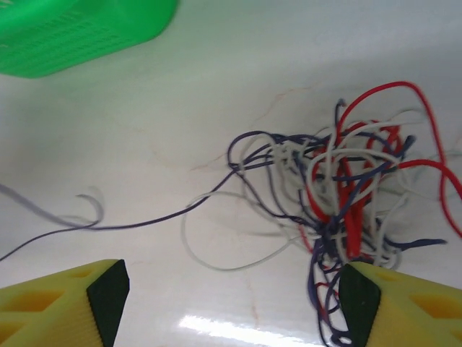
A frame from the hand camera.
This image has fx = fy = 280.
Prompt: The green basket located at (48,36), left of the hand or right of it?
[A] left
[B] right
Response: A

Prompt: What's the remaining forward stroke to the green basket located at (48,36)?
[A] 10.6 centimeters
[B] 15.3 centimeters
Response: B

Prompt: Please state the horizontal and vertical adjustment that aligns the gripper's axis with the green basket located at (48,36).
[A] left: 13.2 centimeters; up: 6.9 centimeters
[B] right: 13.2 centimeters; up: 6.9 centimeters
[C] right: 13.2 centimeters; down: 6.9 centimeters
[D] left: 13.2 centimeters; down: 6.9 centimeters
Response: A

